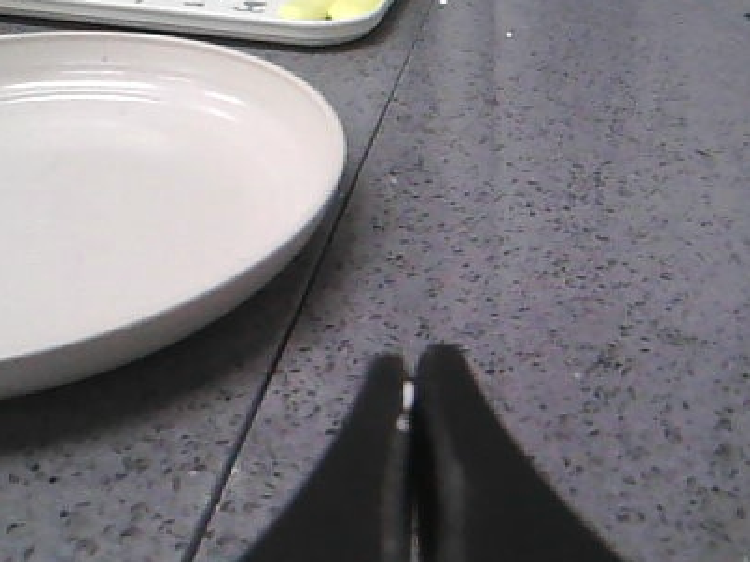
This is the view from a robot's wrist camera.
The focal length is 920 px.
(1) how far to the plate @ (47, 204) from the fingertips
Answer in mm.
Solution: around 207 mm
